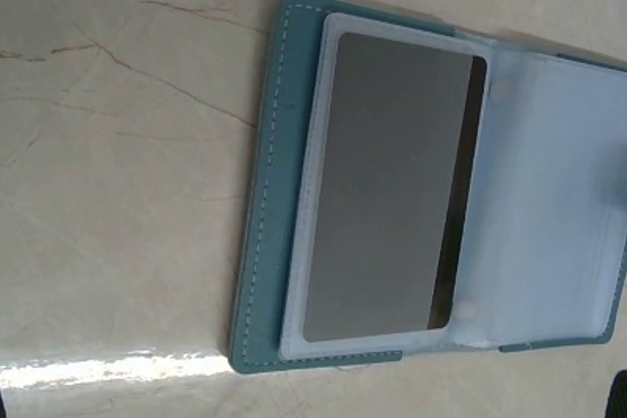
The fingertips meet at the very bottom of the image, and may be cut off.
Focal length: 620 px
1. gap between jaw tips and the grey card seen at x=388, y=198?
9.2 centimetres
